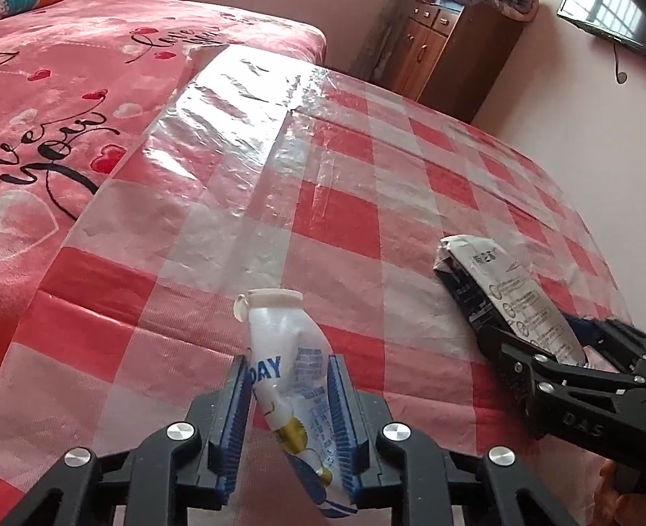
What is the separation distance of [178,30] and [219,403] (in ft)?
3.331

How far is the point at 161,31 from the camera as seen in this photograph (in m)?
0.718

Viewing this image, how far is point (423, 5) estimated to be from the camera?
62.57 inches

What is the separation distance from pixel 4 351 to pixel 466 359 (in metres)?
0.321

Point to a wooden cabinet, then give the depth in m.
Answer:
(454, 53), 1.310 m

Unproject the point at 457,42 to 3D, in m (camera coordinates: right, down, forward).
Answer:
(0.628, -0.987, 1.264)

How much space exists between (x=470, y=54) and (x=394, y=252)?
1.578 meters

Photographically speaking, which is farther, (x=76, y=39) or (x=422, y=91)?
(x=422, y=91)

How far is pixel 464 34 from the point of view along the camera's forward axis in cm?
123.0

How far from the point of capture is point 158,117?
23.2cm

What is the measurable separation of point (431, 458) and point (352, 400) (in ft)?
0.099

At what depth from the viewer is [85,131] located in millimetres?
354

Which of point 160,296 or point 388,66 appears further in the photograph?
point 388,66

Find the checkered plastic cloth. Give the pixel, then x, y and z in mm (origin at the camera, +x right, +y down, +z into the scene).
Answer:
[408, 179], at (75, -73, 293)

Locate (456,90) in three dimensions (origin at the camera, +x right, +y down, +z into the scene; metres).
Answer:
(0.650, -0.822, 1.445)

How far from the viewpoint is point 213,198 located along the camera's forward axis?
0.194m

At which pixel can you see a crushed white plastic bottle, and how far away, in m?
[294, 379], 0.104 m

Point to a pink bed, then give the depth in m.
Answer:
(9, 145), 0.298 m

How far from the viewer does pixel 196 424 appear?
0.255ft

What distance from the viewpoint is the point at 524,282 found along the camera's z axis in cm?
21.0
